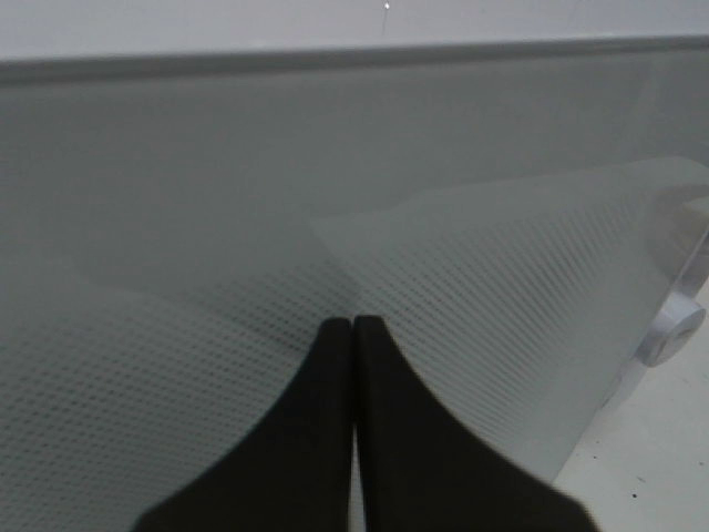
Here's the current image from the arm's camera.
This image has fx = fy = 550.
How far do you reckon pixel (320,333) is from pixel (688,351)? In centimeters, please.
Roughly 34.5 cm.

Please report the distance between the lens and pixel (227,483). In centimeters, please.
Estimated at 6.4 cm.

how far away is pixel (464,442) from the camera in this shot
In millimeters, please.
Its depth is about 73 mm.

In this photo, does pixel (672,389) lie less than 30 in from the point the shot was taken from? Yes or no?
yes

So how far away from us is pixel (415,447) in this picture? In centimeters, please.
Around 7.1 cm.

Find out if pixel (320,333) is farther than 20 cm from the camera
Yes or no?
no

